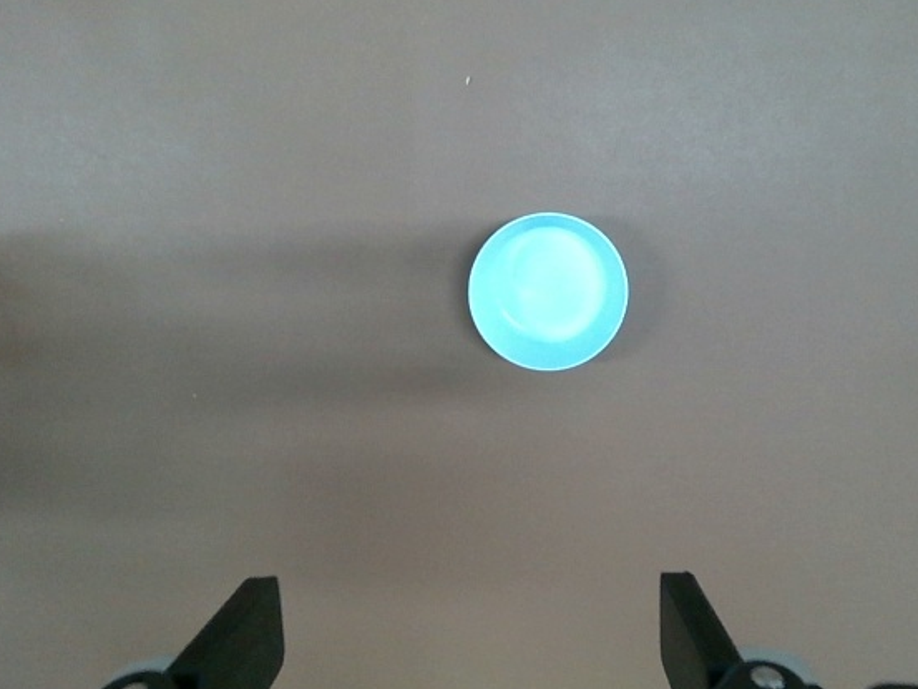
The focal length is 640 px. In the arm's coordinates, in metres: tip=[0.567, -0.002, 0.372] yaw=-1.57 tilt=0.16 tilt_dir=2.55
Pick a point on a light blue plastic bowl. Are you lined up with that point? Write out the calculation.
Light blue plastic bowl: at (548, 281)
Where the gripper would land: (535, 315)
Gap right in the image ≈ 0.010 m
Gap up in the image ≈ 0.027 m
Image right, in the arm's axes = (cos(yaw), sin(yaw)) = (cos(-1.57), sin(-1.57)) = (0.001, -1.000)
Image up, in the arm's axes = (-sin(yaw), cos(yaw)) = (1.000, 0.001)
Move = gap right * image right + gap up * image up = 0.010 * (0.001, -1.000) + 0.027 * (1.000, 0.001) = (0.027, -0.010) m
New position = tip + move = (0.567, -0.002) + (0.027, -0.010) = (0.594, -0.012) m
Length of the move = sqrt(0.027^2 + (-0.010)^2) = 0.029 m
Lined up (within 0.02 m)? 0.029 >= 0.02, so no
